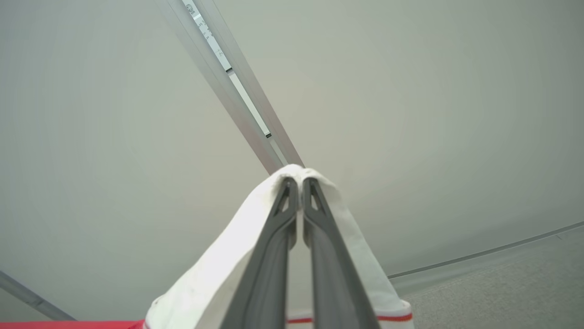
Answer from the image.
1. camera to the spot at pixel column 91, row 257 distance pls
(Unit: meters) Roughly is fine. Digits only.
0.63
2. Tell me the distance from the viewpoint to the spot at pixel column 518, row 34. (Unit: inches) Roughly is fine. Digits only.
15
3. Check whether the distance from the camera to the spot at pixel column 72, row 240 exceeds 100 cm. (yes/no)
no
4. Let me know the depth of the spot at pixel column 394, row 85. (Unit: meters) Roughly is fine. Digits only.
0.43
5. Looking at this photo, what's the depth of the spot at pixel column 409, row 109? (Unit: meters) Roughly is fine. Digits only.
0.45
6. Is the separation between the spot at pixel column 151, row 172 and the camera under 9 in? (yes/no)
no
